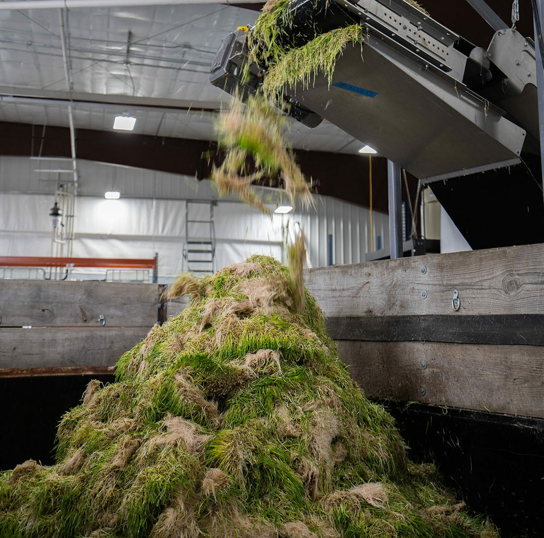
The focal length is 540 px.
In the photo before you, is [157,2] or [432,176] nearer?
[432,176]

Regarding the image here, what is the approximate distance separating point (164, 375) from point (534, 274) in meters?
1.32

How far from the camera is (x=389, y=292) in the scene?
2.36 metres

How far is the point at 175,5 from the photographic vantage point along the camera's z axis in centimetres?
862

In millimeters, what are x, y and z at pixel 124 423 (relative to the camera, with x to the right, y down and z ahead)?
(-521, 547, 1920)

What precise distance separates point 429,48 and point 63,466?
2.15m

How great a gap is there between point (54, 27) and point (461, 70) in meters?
9.25

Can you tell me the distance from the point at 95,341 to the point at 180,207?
508 inches

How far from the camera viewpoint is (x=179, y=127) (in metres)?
14.5

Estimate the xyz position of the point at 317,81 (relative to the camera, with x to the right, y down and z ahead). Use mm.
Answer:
(197, -811, 2355)

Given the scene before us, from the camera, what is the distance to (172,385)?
1876 mm

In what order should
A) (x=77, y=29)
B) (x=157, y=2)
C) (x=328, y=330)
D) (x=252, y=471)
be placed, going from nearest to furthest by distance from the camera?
(x=252, y=471)
(x=328, y=330)
(x=157, y=2)
(x=77, y=29)

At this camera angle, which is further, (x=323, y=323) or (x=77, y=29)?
(x=77, y=29)

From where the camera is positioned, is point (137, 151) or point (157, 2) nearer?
point (157, 2)

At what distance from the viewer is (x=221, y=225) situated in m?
16.0

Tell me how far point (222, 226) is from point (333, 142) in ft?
13.1

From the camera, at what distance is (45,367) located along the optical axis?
2926mm

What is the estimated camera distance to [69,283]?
3.07 m

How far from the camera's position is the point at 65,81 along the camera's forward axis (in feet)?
39.6

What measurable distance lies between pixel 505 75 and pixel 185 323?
183 cm

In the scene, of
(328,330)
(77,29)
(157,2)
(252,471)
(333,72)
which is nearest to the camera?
(252,471)

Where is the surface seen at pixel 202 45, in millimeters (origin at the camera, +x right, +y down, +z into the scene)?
(-1317, -4243, 10297)

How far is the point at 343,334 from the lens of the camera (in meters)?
2.60
